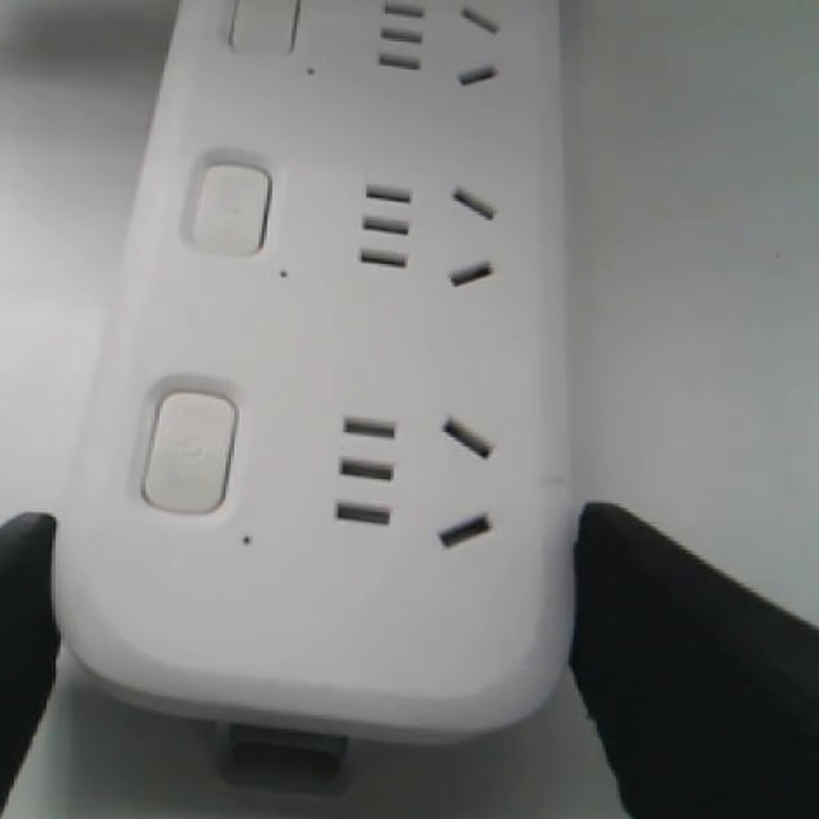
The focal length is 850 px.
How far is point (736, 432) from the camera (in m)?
0.160
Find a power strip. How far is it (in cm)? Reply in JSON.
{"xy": [316, 530], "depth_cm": 11.3}
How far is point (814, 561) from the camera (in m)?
0.151
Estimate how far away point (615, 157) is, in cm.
18.6
